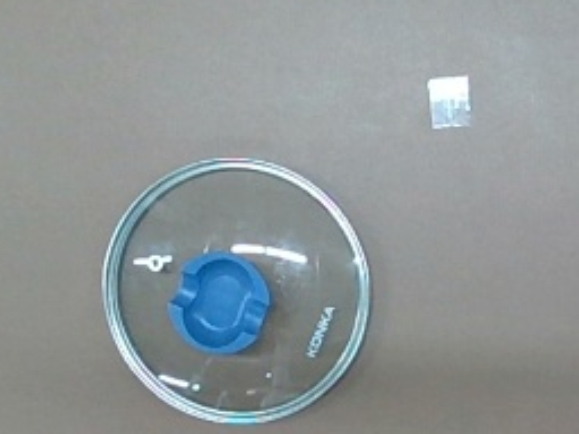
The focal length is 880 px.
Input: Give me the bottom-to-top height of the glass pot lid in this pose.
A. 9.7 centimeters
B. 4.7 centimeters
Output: B
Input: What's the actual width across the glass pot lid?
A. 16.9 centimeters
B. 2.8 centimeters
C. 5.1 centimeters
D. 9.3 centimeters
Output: A
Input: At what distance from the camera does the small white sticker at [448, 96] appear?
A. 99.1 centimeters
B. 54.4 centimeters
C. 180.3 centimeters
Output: B
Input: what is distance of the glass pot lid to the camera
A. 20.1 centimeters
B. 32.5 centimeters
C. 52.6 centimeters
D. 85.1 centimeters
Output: C
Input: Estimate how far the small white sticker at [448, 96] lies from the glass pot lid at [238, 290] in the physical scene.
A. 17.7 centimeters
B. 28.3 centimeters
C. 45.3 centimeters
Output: A
